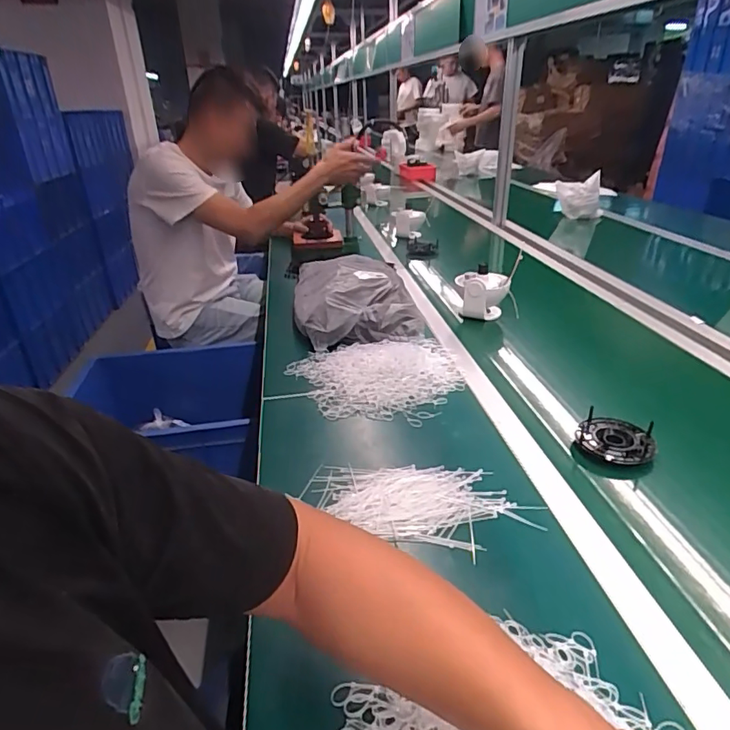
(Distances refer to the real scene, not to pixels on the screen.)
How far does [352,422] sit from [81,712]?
0.578 m

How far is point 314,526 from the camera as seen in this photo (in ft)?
1.210

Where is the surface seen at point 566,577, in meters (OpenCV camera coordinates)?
(0.203, 0.214, 0.514)

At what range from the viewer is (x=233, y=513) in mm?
322

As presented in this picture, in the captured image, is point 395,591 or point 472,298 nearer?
point 395,591

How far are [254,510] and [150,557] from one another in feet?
0.264

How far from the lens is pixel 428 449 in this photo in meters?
0.702

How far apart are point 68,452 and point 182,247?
4.266 feet

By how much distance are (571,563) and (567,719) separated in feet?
0.851

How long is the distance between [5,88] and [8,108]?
83 mm

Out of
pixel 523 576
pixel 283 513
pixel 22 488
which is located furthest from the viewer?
pixel 523 576

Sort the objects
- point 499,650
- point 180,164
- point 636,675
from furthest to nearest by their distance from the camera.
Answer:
point 180,164, point 636,675, point 499,650

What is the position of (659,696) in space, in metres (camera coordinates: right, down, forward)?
(0.240, 0.270, 0.415)

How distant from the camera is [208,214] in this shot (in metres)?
1.330

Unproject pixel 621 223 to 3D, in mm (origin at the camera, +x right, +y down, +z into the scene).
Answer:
(1009, -554, 1999)

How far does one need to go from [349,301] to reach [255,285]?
2.396ft

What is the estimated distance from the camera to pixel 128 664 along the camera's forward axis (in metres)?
0.242

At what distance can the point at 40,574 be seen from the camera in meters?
0.215

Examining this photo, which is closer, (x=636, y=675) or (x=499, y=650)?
(x=499, y=650)

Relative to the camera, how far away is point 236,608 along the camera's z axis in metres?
0.333

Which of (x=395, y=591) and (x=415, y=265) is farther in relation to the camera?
(x=415, y=265)

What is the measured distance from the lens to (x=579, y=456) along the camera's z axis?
704 mm

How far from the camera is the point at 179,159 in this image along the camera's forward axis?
1256 millimetres
